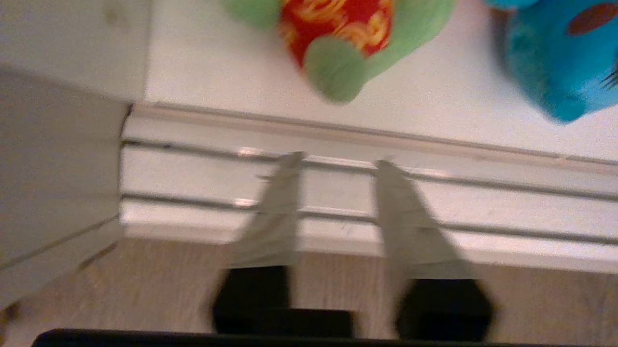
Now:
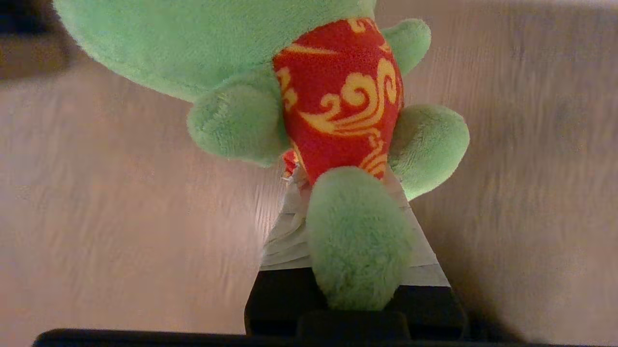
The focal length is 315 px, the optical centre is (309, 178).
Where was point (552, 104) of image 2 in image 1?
out of view
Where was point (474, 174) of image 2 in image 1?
out of view
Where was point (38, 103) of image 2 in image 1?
out of view
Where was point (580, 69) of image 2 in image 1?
out of view
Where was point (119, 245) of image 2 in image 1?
out of view
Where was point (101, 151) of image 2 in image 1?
out of view
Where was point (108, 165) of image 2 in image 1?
out of view
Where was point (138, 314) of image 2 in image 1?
out of view
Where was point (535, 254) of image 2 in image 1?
out of view
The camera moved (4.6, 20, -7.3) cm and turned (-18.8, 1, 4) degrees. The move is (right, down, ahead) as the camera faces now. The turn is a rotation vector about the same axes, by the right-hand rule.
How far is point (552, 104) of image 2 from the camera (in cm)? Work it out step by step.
Same point in image 1: out of view, so can't triangulate
Depth by eye ≈ 55.3 cm
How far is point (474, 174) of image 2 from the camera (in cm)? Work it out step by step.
Same point in image 1: out of view, so can't triangulate
Depth by eye ≈ 58.9 cm
